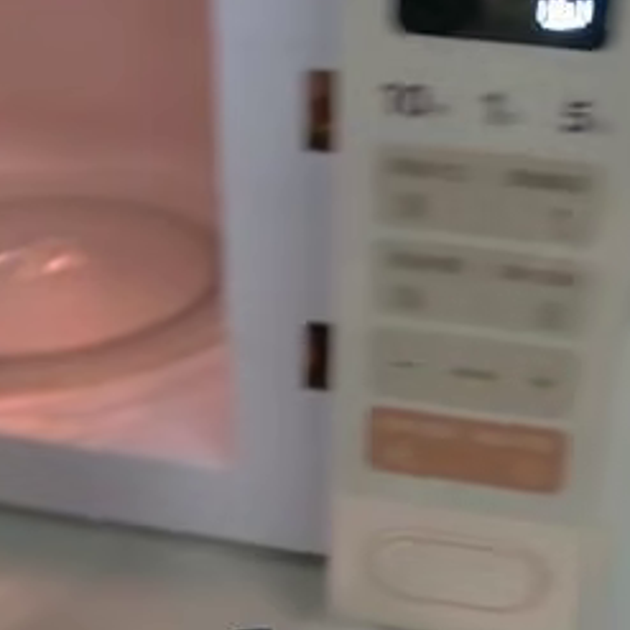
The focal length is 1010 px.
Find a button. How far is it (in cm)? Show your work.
Pixel: (419, 570)
Edges: (367, 562), (546, 584)
Span in the image = √((546 - 367)² + (584 - 562)²) = 180 px
True span ≈ 5.7 cm
Distance = focal length × true span / span in the image = 1010 × 5.7 / 180 = 32.0 cm
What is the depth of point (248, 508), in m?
0.318
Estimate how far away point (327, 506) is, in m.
0.311
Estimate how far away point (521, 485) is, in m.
0.297
